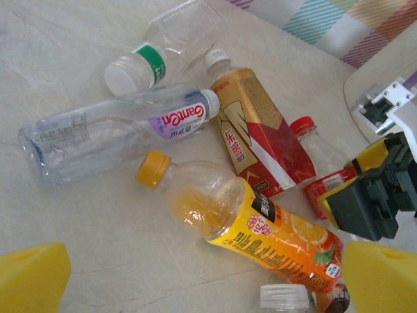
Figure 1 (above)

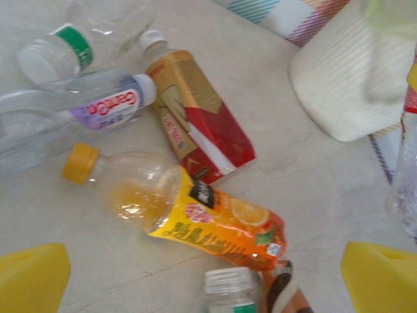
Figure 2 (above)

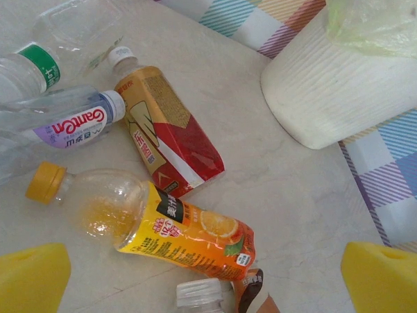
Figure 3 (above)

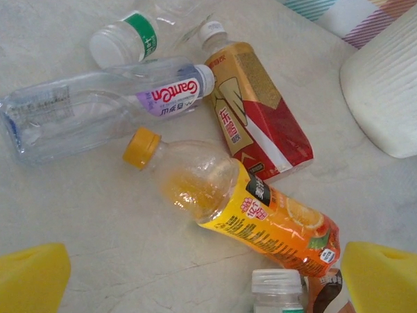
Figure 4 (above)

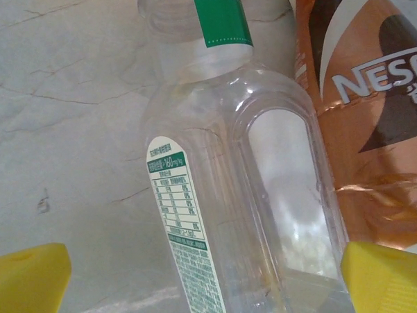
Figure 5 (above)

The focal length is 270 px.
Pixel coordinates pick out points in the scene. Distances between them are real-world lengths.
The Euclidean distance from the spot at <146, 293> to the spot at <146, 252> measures 0.8 inches.
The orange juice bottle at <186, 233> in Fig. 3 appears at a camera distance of 9.1 inches.
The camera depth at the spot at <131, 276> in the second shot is 8.8 inches.
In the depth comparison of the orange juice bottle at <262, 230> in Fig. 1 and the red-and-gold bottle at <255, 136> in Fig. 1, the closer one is the orange juice bottle.
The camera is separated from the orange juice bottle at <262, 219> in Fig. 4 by 8.5 inches.
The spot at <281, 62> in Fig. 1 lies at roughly 18.5 inches from the camera.
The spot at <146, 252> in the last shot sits 5.2 inches from the camera.
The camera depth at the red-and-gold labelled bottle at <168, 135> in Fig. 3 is 10.4 inches.
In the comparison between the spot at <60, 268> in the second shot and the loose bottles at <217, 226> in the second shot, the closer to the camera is the spot at <60, 268> in the second shot.
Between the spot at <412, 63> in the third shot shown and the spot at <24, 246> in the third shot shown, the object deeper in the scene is the spot at <412, 63> in the third shot shown.
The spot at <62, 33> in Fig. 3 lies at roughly 9.8 inches from the camera.
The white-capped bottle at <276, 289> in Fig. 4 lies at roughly 8.6 inches from the camera.
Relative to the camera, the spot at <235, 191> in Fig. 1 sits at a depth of 8.6 inches.
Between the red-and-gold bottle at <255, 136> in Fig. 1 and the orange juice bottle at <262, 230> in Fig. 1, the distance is 3.6 inches.
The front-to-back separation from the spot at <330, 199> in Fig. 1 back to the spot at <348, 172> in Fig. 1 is 1.9 inches.
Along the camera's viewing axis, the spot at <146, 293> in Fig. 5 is 5.2 inches out.
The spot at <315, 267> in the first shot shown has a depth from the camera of 9.3 inches.
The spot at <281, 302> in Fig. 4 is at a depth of 8.4 inches.
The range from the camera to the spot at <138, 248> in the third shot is 8.5 inches.
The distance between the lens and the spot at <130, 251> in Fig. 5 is 5.2 inches.
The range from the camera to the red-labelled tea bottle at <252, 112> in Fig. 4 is 10.0 inches.
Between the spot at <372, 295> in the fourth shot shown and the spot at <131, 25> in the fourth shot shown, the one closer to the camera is the spot at <372, 295> in the fourth shot shown.
